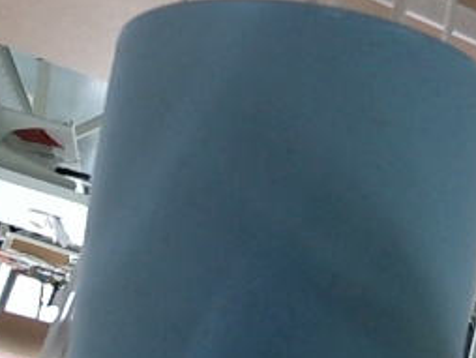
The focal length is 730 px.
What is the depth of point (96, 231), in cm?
11.3
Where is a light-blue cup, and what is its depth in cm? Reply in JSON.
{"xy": [274, 313], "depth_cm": 10.1}
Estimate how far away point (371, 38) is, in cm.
10.4
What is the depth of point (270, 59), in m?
0.10
